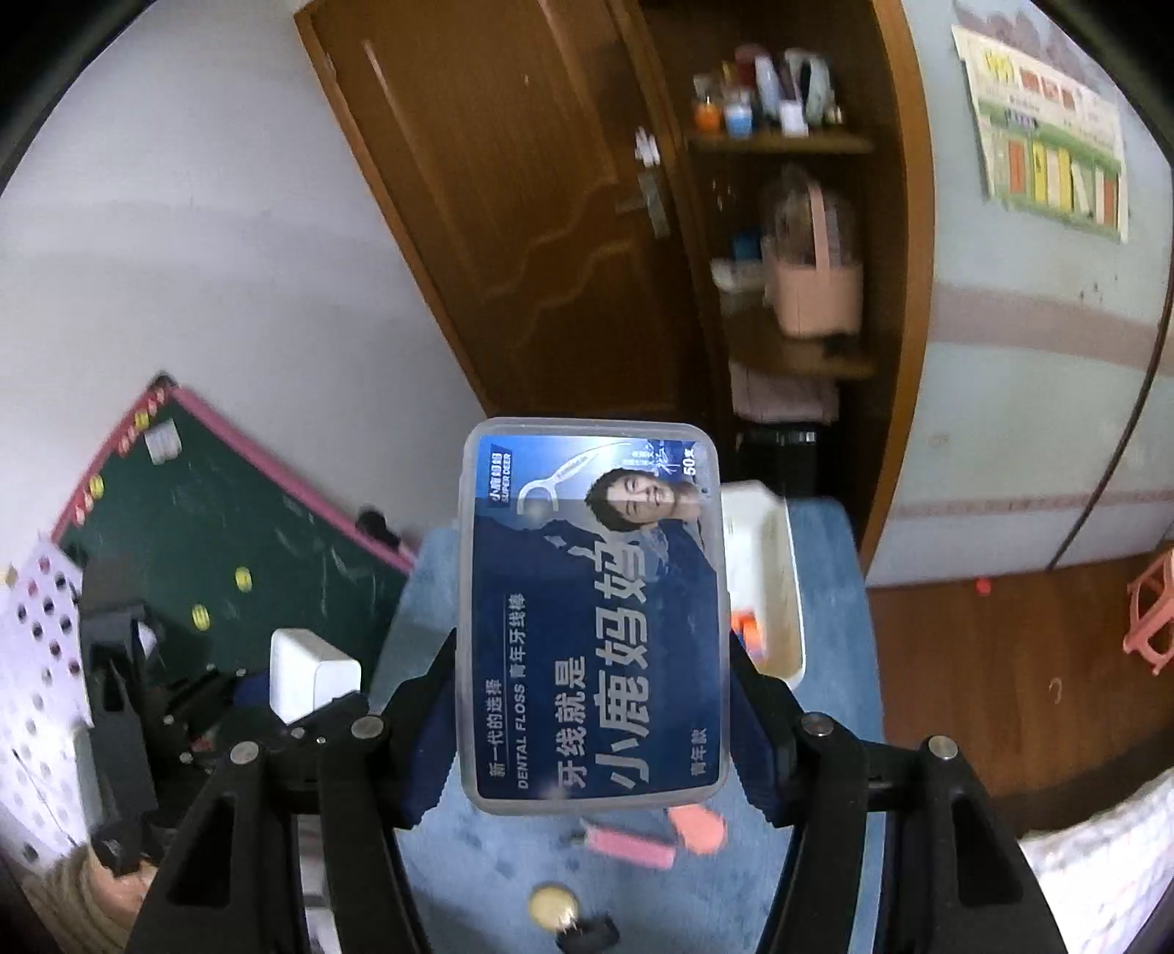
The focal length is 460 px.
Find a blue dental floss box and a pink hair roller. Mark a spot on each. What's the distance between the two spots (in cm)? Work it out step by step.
Blue dental floss box: at (591, 610), depth ≈ 9.0 cm
Pink hair roller: at (632, 848), depth ≈ 35.1 cm
Difference in the image plane ≈ 30.1 cm
Depth difference = 35.1 - 9.0 = 26.1 cm
Distance = √(difference in the image plane² + depth difference²) = √(30.1² + 26.1²) = 39.8 cm
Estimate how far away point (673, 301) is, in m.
1.208
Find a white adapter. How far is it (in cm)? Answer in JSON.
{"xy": [309, 672], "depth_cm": 17.8}
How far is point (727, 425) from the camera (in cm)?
148.6
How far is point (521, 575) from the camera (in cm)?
9.0
